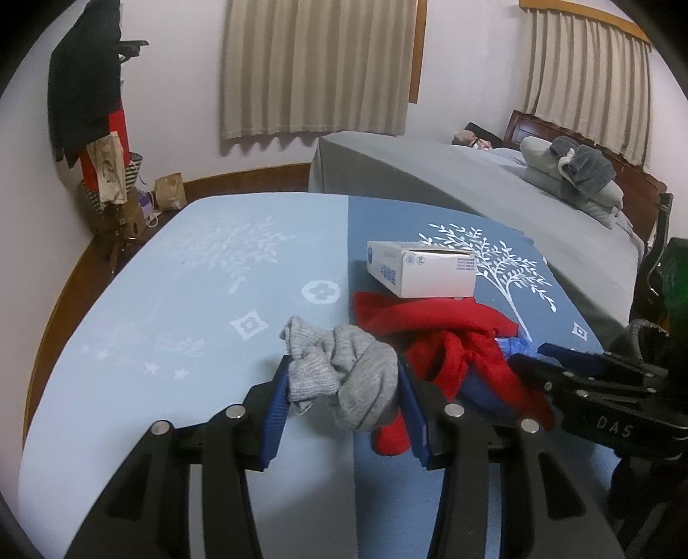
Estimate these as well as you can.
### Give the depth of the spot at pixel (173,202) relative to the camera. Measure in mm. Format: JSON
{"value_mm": 1492}

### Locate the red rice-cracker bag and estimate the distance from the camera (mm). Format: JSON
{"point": null, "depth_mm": null}

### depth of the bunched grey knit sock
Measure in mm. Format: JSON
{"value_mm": 103}

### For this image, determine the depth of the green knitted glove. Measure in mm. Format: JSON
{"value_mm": null}

